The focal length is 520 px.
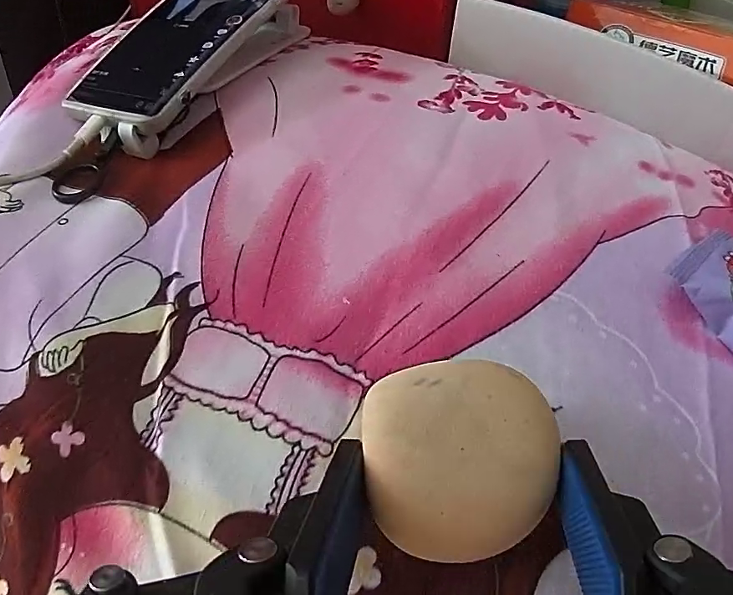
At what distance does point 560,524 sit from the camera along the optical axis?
121mm

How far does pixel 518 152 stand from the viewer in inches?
8.65

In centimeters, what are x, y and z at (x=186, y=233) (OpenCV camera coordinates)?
(-6.8, -2.4, 18.3)

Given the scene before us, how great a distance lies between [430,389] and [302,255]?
3.27 inches

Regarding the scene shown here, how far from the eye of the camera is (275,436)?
5.44 inches

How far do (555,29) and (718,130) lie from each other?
0.114 metres

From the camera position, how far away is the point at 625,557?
0.219 feet

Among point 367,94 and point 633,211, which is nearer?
point 633,211

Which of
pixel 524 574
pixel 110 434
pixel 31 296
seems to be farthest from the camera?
pixel 31 296

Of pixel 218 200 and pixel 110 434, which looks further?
pixel 218 200

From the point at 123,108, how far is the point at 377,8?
0.184 m

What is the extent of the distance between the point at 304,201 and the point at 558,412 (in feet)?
0.396

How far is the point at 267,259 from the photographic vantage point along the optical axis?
0.178 m

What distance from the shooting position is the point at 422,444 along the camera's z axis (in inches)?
4.21

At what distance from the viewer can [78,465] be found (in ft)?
0.419

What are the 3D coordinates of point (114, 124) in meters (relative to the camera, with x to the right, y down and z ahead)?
(-0.121, -0.080, 0.212)

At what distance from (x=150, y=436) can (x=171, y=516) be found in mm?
24

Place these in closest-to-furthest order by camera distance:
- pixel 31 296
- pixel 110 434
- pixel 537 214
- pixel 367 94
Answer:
1. pixel 110 434
2. pixel 31 296
3. pixel 537 214
4. pixel 367 94

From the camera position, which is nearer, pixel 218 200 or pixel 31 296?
pixel 31 296

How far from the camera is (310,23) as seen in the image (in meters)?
0.323

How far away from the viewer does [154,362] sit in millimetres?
150

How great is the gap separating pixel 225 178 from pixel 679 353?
18.8 cm

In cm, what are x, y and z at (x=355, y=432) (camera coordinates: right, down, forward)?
(-0.4, 3.7, 13.9)
